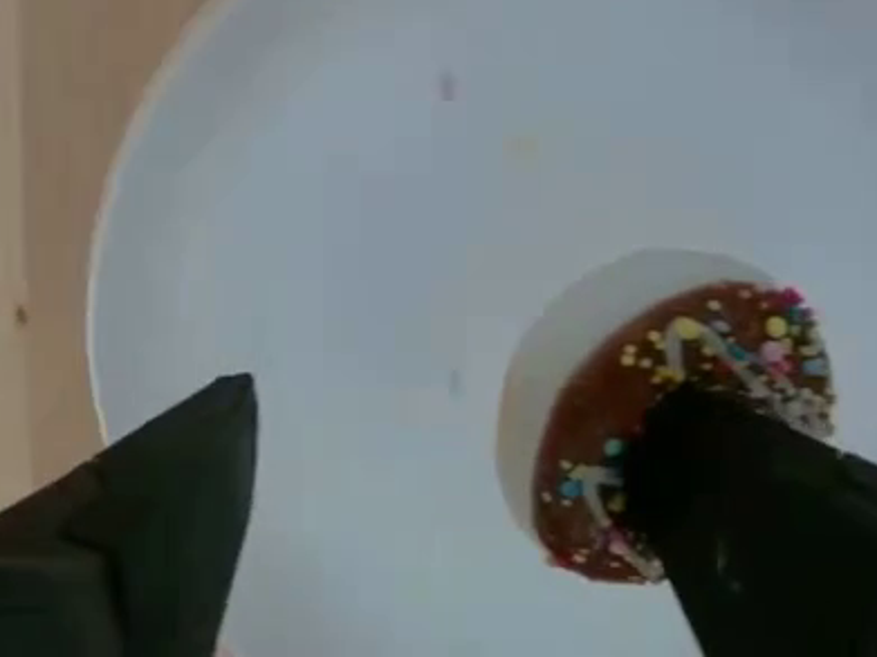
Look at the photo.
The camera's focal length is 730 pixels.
Question: Along the gripper's pointing direction, would the white plate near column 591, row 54 lie beyond a 3 centimetres advance? (Y/N)
Answer: Y

Question: Where does the white plate sit, left or right, with respect to the gripper?
Answer: right

Question: Looking through the gripper camera, what's the vertical distance between the gripper's aim line and the white plate, in cm? Roughly is fine.
Answer: 4 centimetres up

